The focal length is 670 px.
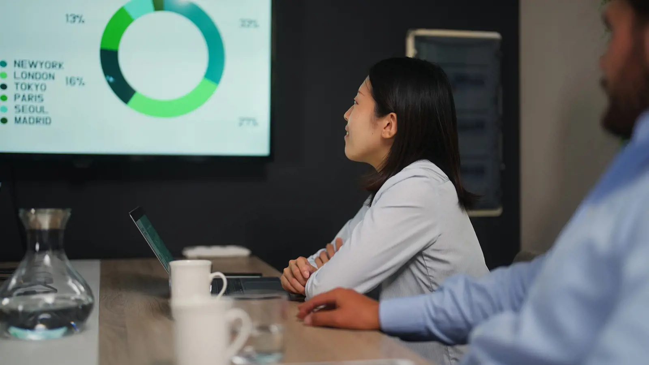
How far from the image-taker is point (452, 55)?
10.4ft

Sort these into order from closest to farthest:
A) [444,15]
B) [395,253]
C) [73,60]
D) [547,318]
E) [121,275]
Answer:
[547,318], [395,253], [121,275], [73,60], [444,15]

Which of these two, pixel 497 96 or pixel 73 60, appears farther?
pixel 497 96

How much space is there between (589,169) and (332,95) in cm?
119

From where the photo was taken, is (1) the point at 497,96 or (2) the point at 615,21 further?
(1) the point at 497,96

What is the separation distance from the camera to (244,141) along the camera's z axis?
2.90 metres

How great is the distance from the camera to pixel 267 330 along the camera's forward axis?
107 cm

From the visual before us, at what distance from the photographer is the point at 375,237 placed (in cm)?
159

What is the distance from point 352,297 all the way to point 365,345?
0.18 meters

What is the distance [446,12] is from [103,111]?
5.41ft

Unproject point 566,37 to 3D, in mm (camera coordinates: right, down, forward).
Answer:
(1108, -665, 3082)

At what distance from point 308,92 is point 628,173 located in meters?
2.27

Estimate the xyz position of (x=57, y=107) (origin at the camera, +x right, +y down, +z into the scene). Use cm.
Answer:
(-107, -30, 270)

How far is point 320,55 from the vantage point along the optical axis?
121 inches

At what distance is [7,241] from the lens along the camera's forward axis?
2.75m

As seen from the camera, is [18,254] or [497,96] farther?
[497,96]

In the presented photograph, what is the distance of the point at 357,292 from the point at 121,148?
1.69m

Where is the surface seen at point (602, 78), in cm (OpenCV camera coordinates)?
(41, -15, 99)

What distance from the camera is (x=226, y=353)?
1010 mm

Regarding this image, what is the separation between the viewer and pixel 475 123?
127 inches

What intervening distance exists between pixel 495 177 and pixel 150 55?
5.58 feet

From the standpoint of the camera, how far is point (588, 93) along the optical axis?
2945mm

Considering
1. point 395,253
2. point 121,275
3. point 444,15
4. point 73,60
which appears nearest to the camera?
point 395,253
